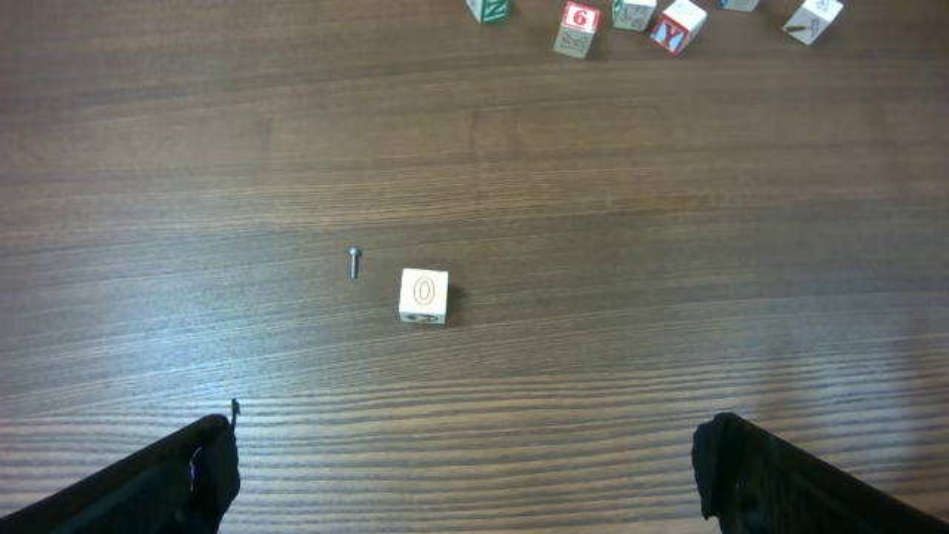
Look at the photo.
<question>Would the fingers be to the left of the tiny screw at <355, 263> in this picture? Write 1 for yes and 0 for no.</question>
<answer>0</answer>
<question>left or right: which way must the lone cube at <423, 294> be moved to line up with the gripper?</question>
<answer>right</answer>
<question>In the direction the gripper is pointing, would moving 400 mm take the fingertips beyond the lone cube at <423, 294>? Write 1 for yes and 0 for no.</question>
<answer>1</answer>
